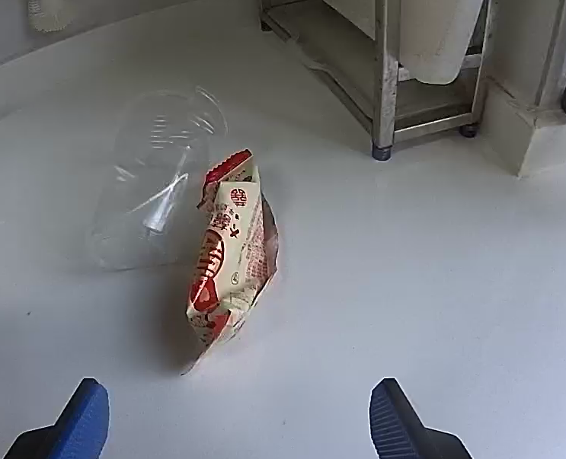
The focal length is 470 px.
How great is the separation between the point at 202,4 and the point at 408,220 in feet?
0.943

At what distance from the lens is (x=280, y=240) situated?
0.250 m

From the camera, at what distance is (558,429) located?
0.559 feet

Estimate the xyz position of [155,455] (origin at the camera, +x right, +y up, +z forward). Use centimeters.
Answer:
(-5.4, -9.6, 17.7)

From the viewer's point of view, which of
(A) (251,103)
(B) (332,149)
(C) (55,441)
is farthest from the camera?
(A) (251,103)

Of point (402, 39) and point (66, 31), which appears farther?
point (66, 31)

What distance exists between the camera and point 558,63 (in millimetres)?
227

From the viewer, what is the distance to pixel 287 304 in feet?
0.735

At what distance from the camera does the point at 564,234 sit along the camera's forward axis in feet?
0.790

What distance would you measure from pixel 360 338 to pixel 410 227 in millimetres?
74

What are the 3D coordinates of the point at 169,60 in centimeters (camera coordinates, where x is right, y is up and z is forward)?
(-9.9, 15.4, 39.4)

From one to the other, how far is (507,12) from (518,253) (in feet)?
0.463

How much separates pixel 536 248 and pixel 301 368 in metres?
0.148

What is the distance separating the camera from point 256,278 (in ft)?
0.705

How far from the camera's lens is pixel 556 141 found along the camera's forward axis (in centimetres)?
25.7

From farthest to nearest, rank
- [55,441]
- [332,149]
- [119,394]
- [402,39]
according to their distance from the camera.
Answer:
[332,149], [402,39], [119,394], [55,441]

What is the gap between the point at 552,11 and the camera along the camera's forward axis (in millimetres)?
207

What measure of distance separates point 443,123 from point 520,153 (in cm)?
5.3

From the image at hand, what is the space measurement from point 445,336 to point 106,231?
19.1 centimetres

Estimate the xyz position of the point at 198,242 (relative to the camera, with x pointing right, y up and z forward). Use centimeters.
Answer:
(-4.4, -0.7, 24.1)

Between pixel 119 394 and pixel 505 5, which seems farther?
pixel 505 5

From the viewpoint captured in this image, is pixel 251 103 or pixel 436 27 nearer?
pixel 436 27

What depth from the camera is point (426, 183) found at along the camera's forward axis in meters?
0.271
